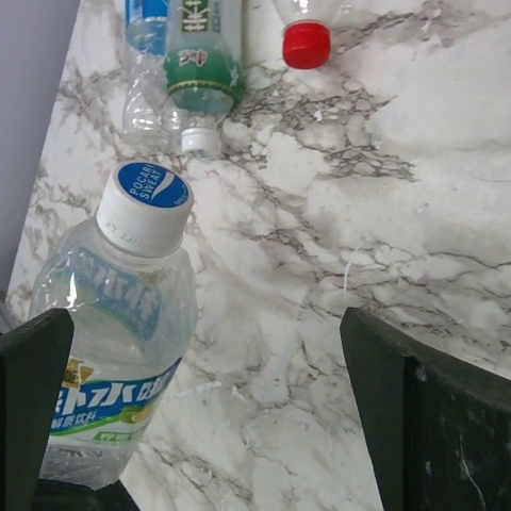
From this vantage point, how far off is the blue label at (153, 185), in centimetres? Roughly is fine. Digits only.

16

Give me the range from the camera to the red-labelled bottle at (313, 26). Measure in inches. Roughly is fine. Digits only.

12

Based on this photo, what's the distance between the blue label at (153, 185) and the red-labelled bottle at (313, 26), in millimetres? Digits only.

199

